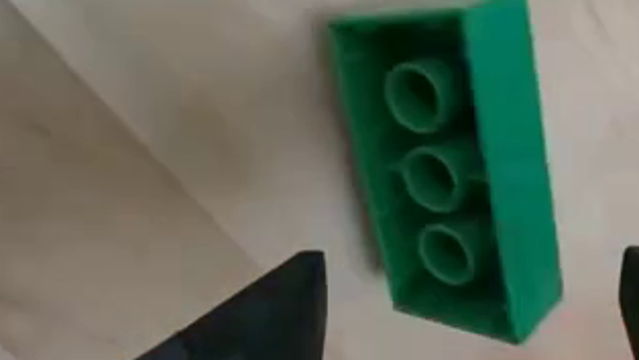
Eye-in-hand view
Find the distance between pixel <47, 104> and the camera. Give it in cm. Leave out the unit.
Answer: 12.9
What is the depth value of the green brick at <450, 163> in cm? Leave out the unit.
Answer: 11.6
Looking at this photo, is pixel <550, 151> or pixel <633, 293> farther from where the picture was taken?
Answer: pixel <550, 151>
